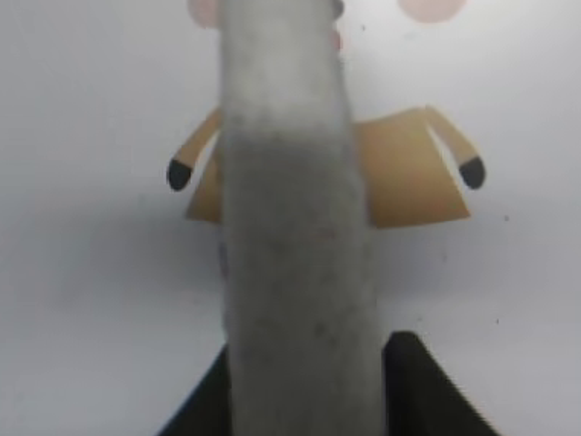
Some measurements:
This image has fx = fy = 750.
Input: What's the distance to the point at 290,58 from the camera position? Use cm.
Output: ~8.6 cm
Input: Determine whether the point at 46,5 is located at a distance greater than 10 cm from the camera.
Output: Yes
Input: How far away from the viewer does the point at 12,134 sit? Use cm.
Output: ~16.8 cm
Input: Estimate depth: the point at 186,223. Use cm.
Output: ~16.7 cm
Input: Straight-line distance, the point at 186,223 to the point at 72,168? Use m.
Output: ~0.028 m
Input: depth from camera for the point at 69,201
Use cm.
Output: ~16.9 cm
